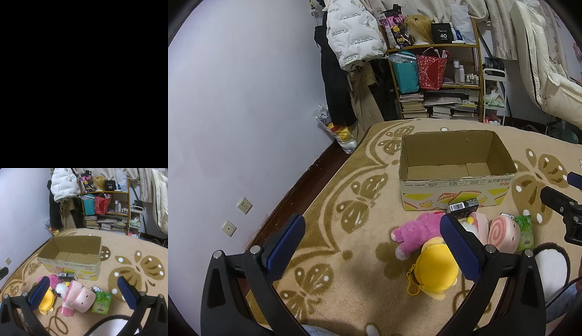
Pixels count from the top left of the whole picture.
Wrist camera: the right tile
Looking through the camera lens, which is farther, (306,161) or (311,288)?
(306,161)

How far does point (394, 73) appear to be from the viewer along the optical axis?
104.4 centimetres

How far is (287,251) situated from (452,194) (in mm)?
293

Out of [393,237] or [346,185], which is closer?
[393,237]

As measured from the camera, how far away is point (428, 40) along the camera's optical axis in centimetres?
83.0

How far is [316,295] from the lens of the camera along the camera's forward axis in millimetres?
238

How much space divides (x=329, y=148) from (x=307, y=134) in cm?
28.1

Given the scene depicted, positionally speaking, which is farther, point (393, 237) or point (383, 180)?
point (383, 180)

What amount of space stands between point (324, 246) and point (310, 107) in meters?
1.149

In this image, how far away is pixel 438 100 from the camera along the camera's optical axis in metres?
1.121

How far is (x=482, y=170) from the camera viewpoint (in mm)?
363

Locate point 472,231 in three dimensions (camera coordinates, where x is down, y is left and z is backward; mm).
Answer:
(114, -180, -231)

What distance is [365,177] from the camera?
0.490 m

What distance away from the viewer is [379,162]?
20.72 inches

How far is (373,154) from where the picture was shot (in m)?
0.575

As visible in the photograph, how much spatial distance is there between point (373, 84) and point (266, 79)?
835 millimetres

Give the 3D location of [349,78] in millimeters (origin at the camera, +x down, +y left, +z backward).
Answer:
(-657, 172, -1026)
